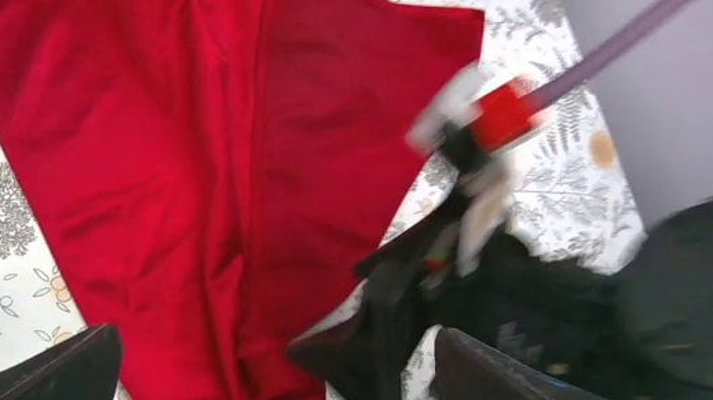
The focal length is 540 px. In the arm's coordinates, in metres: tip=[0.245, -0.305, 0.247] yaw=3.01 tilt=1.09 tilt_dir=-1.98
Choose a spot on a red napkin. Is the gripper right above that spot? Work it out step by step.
Red napkin: at (201, 105)
Going straight down, the gripper lands at: (118, 346)
Gap right in the picture ≈ 0.047 m
Gap up in the picture ≈ 0.169 m
Picture right, in the arm's axes = (cos(yaw), sin(yaw)) = (cos(3.01), sin(3.01)) = (-0.991, 0.131)
Picture up, in the arm's axes = (-sin(yaw), cos(yaw)) = (-0.131, -0.991)
Move = gap right × picture right + gap up × picture up = 0.047 × (-0.991, 0.131) + 0.169 × (-0.131, -0.991) = (-0.069, -0.161) m
Target = tip + move = (0.245, -0.305) + (-0.069, -0.161) = (0.176, -0.466) m
Length of the move = √((-0.069)² + (-0.161)²) = 0.175 m
Lined up (within 0.02 m)? 0.175 ≥ 0.02, so no
